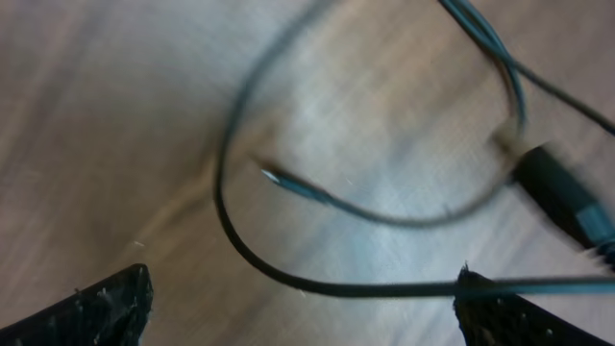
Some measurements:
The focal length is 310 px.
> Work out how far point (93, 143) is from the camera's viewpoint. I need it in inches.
About 5.9 in
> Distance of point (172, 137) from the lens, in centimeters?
About 15.6 cm
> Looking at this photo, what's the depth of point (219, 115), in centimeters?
About 15.8 cm
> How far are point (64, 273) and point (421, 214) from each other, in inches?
About 7.9 in
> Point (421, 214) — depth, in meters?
About 0.192 m
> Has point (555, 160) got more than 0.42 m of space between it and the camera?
No
